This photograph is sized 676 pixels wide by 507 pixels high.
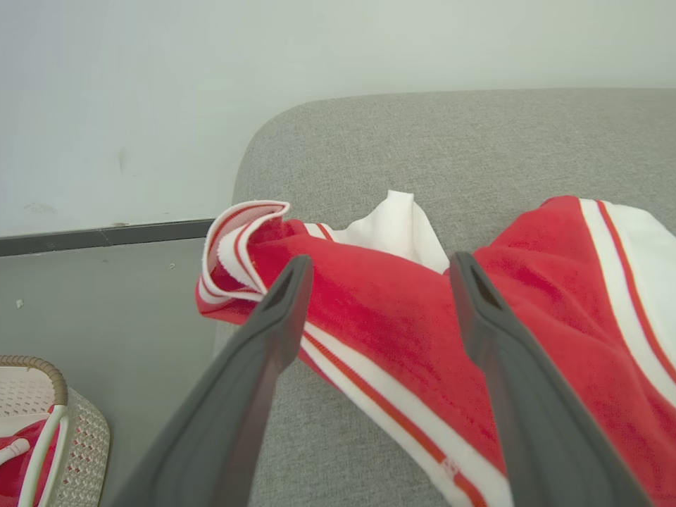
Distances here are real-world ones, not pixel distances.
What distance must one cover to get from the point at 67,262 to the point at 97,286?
0.178 feet

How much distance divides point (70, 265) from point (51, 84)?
283 millimetres

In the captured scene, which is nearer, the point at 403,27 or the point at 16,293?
the point at 403,27

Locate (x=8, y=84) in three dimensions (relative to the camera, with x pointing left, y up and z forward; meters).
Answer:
(0.350, 0.179, 0.388)

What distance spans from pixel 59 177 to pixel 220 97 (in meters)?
0.24

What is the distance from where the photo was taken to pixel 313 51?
39.2 cm

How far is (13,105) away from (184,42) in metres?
0.21

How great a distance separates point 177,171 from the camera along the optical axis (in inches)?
18.49

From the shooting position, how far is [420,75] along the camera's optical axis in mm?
414

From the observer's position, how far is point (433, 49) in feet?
1.30

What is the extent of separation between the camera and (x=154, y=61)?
388mm

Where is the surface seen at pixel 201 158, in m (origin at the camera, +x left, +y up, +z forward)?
(0.172, 0.120, 0.461)

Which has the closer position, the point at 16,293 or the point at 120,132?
the point at 120,132

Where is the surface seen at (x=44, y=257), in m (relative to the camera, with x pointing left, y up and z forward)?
(0.465, -0.007, 0.570)

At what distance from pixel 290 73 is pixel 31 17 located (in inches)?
9.86

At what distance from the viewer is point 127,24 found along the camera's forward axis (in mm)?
365

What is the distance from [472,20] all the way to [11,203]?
613 mm

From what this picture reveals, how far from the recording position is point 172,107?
419mm

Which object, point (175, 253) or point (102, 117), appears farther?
point (175, 253)

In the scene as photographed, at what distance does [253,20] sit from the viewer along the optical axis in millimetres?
370

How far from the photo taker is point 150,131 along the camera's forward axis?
17.09 inches
